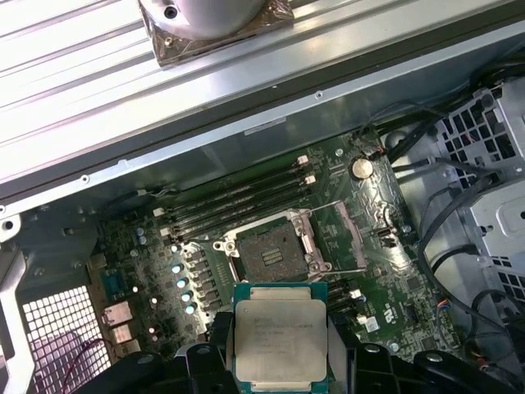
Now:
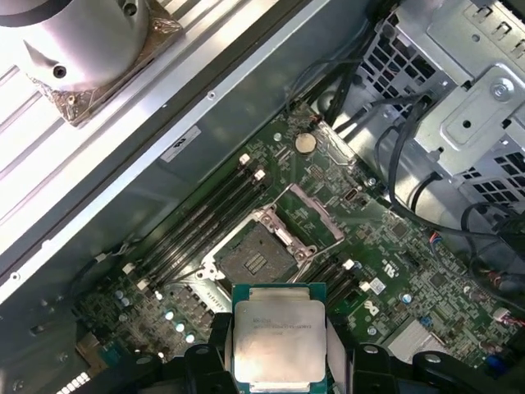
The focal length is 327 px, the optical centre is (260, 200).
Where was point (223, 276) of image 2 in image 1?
[238, 255]
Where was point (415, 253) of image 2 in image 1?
[419, 310]
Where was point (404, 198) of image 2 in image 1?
[430, 256]
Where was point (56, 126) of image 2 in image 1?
[144, 58]
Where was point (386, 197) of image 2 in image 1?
[414, 249]
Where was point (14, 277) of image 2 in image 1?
[84, 179]
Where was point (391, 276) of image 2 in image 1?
[388, 321]
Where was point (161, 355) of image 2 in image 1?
[154, 300]
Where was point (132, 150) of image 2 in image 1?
[230, 113]
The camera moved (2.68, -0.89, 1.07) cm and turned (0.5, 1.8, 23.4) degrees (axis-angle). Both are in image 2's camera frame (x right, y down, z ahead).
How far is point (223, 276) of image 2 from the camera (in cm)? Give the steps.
In image 1: (238, 255)
Lens distortion: small
Without the rotation = (238, 255) rotated by (-0.5, -1.8, -23.4) degrees = (252, 264)
Disparity in x = 252 - 223 = 29 px
Pixels from centre = 252 - 260 = -8 px
Depth = (focal length * move right - pixels from centre * move ahead) / disparity = (327 * 2.68 - (-8) * 1.07) / 29 = (876.36 - (-8.56)) / 29 = 884.92 / 29 = 30.5 cm
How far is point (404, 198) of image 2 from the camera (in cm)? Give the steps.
In image 1: (430, 256)
Lens distortion: small
Without the rotation = (430, 256) rotated by (-0.5, -1.8, -23.4) degrees = (426, 189)
Disparity in x = 426 - 404 = 22 px
Pixels from centre = 426 - 260 = 166 px
Depth = (focal length * move right - pixels from centre * move ahead) / disparity = (327 * 2.68 - 166 * 1.07) / 22 = (876.36 - 177.62) / 22 = 698.74 / 22 = 31.8 cm
